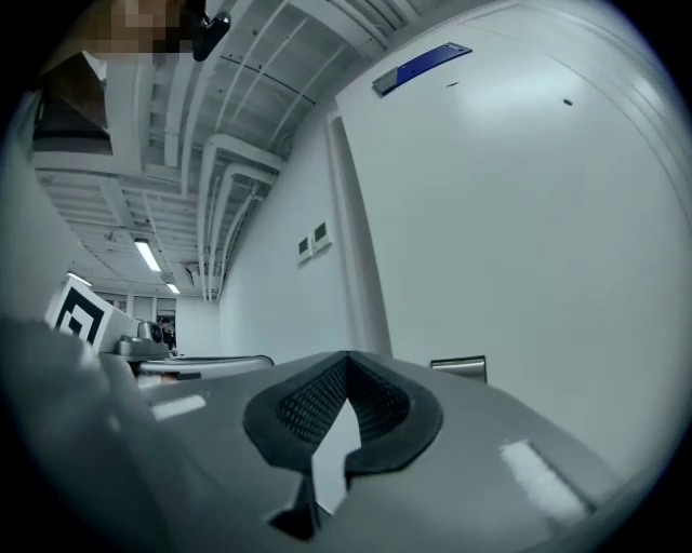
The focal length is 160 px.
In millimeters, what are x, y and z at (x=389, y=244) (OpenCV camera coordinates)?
(63, -45, 250)

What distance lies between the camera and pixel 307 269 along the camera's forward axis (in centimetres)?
54.0

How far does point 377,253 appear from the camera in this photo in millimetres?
261

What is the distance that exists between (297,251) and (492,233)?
57.9 centimetres

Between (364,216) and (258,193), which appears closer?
(364,216)

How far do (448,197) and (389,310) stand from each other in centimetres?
18.5

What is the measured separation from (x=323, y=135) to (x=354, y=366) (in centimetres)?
83.1

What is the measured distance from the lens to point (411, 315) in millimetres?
215

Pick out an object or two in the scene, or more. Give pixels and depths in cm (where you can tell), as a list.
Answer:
- blue sign (422,66)
- lock plate (460,368): 16.2 cm

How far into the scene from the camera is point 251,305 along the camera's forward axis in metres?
1.037

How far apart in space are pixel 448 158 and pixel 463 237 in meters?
0.130

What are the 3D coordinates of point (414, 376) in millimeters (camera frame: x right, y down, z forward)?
(31, 50, 68)

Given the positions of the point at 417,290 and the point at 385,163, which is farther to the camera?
the point at 385,163

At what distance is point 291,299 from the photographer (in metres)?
0.608

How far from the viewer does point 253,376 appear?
0.206 ft

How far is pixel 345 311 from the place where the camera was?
39.7 cm

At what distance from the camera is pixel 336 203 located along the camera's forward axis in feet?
1.507

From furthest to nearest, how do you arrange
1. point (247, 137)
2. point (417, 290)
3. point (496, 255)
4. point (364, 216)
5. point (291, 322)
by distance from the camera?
point (247, 137), point (291, 322), point (364, 216), point (417, 290), point (496, 255)
